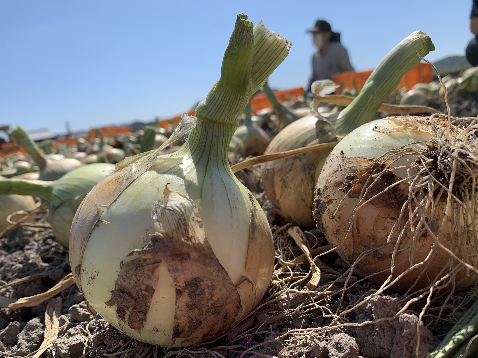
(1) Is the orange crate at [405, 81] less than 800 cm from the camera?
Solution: Yes
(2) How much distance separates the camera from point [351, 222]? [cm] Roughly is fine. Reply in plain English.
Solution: I'd say 98 cm.
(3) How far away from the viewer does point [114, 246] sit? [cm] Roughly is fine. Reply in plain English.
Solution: 93 cm or so.
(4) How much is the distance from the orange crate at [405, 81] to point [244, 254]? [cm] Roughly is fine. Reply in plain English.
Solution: It comes to 285 cm.
